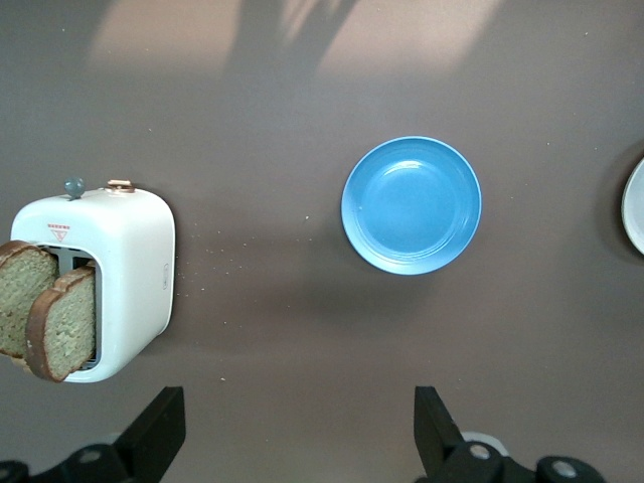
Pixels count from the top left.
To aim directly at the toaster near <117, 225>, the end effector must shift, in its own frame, up.
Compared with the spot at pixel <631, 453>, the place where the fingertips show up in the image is higher.
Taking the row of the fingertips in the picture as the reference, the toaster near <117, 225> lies above it.
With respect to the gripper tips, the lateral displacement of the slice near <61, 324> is 262 millimeters left.
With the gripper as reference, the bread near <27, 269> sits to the left.
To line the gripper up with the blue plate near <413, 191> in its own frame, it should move 137 millimeters right and 105 millimeters up.
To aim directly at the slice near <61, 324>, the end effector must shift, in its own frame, down.
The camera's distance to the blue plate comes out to 568 millimeters.
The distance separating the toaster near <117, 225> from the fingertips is 363 millimeters.
